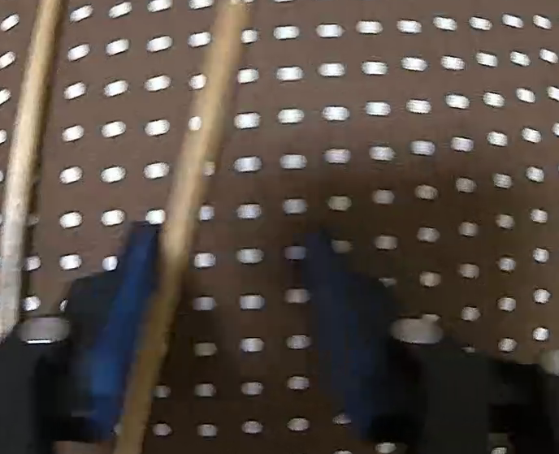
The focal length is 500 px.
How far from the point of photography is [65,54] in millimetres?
115

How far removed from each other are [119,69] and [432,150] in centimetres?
8.2

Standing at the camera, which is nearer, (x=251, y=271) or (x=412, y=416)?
(x=412, y=416)

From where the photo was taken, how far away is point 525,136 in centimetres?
12.3

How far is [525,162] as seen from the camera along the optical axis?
12.3 cm

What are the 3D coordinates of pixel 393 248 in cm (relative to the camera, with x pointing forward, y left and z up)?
(12.0, -2.8, -0.6)

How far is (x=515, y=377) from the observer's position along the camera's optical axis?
81 mm

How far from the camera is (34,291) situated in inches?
4.49

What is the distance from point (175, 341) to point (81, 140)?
5.4 cm

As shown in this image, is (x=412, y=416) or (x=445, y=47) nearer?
(x=412, y=416)

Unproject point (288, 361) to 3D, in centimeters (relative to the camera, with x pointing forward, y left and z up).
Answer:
(11.8, -0.3, -3.3)

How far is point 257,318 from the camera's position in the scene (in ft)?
0.385

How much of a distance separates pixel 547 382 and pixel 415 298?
0.049 meters

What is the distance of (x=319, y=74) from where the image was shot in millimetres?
120

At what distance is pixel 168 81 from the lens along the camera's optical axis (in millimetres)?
117

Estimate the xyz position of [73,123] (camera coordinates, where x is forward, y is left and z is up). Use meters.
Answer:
(0.115, 0.051, 0.024)

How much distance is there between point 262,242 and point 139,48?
5.7 centimetres

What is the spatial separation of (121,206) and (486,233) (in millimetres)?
91

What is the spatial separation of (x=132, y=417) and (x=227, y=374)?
0.026 meters

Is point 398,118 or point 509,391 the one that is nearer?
point 509,391

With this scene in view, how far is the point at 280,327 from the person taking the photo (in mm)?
118
